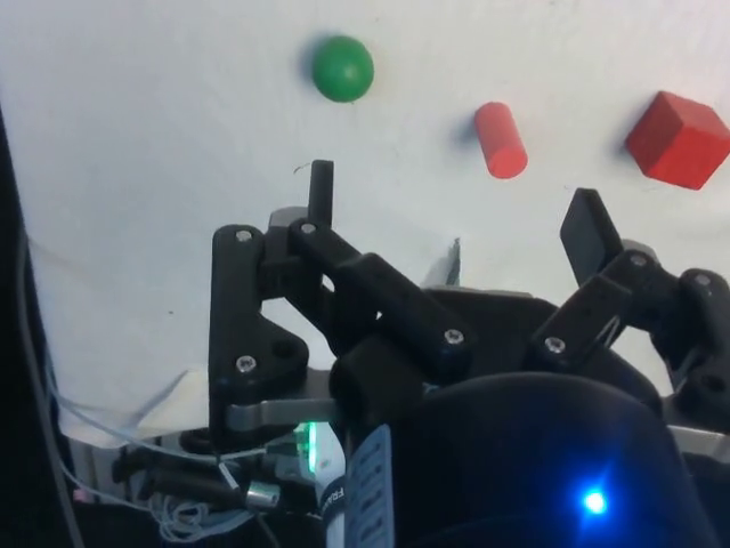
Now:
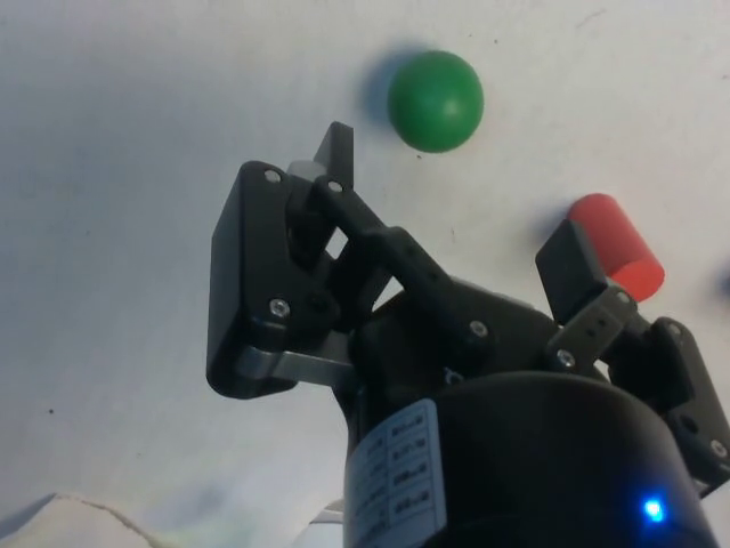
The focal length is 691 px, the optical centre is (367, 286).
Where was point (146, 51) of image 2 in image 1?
[165, 74]
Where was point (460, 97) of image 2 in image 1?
[354, 64]
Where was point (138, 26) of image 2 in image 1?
[156, 60]
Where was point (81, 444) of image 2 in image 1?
[197, 333]
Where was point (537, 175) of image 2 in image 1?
[442, 97]
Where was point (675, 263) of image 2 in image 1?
[573, 138]
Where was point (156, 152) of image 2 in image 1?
[188, 133]
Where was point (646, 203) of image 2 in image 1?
[531, 100]
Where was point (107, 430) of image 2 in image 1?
[211, 321]
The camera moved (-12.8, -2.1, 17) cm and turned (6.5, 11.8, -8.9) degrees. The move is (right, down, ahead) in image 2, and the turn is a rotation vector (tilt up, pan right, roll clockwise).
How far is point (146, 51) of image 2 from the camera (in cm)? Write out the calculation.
Same point in image 1: (165, 74)
Lens distortion: small
With the camera's turn undone = (165, 74) rotated by (-6.5, -11.8, 8.9) degrees = (41, 103)
Shift in x = 41 - 146 = -105 px
Pixels from centre = 41 - 367 = -326 px
Depth = (focal length * move right - pixels from centre * move ahead) / shift = (691 * (-12.8) - (-326) * 17) / (-105) = (-8844.8 - (-5542)) / (-105) = -3302.8 / (-105) = 31.5 cm
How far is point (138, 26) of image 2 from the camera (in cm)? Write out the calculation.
Same point in image 1: (156, 60)
Lens distortion: small
With the camera's turn undone = (156, 60) rotated by (-6.5, -11.8, 8.9) degrees = (33, 87)
Shift in x = 33 - 138 = -105 px
Pixels from centre = 33 - 367 = -334 px
Depth = (focal length * move right - pixels from centre * move ahead) / shift = (691 * (-12.8) - (-334) * 17) / (-105) = (-8844.8 - (-5678)) / (-105) = -3166.8 / (-105) = 30.2 cm
